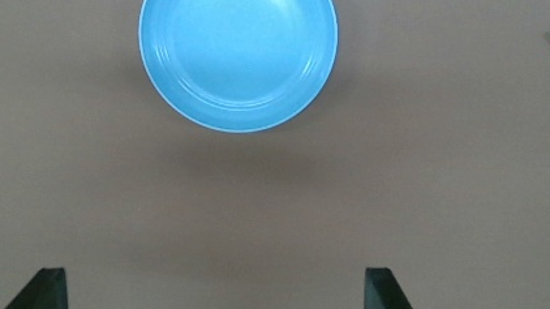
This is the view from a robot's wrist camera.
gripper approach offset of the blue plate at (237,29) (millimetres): 363
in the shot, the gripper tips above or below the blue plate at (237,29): below
